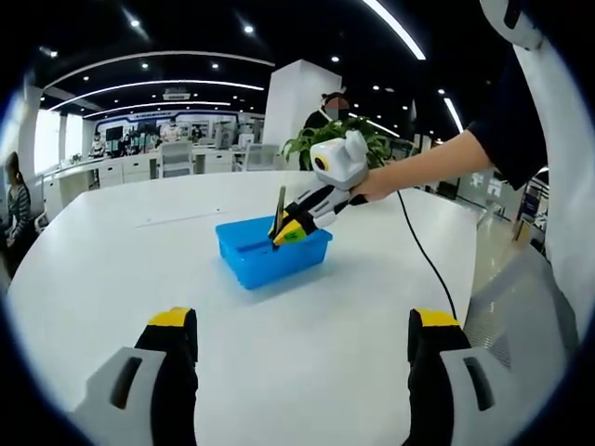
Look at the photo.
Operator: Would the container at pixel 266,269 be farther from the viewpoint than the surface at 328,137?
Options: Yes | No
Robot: No
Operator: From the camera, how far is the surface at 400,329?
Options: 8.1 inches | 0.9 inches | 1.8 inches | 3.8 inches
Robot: 8.1 inches
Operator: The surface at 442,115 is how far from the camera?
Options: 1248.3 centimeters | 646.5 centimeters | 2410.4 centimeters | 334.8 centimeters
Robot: 334.8 centimeters
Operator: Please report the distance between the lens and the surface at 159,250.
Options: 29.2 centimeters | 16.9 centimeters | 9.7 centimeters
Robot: 29.2 centimeters
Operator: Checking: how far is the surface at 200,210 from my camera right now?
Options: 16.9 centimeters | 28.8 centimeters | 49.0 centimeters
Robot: 49.0 centimeters
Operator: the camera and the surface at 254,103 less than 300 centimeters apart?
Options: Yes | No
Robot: No
